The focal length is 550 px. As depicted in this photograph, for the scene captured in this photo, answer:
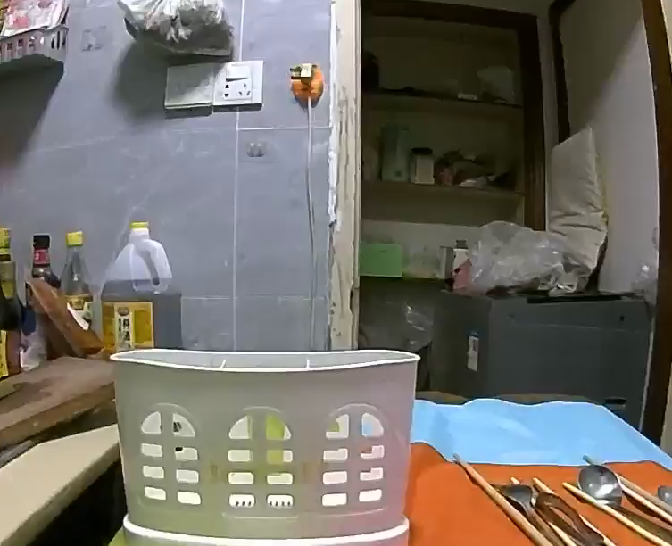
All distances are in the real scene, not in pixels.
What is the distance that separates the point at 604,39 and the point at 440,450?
1690 mm

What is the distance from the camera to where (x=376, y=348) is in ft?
7.095

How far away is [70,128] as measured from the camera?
921 mm

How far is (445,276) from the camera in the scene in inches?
83.72

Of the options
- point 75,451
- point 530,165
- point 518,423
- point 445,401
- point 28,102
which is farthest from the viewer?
point 530,165

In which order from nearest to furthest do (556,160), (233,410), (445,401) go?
(233,410) < (445,401) < (556,160)

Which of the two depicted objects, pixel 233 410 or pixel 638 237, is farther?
pixel 638 237

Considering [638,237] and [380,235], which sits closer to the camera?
[638,237]

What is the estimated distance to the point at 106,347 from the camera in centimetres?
84.0

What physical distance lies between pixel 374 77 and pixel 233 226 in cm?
151.1

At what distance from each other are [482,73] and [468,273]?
115.2 centimetres

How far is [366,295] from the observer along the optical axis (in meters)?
2.167

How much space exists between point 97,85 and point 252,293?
1.637ft

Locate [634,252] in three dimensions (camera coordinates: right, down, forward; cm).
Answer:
(86.6, -10.5, 144.1)

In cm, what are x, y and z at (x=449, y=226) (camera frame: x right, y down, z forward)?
(46.4, -20.5, 224.3)

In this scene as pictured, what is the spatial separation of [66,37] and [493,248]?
1.147 meters

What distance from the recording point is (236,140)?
922mm

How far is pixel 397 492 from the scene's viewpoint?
31.2cm

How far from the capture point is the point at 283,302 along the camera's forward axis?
3.038ft

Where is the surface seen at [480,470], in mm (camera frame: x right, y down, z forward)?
(133, 172, 458)

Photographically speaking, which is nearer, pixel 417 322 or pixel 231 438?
pixel 231 438

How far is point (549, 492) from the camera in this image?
0.399 m

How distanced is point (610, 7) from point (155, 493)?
1.901 m
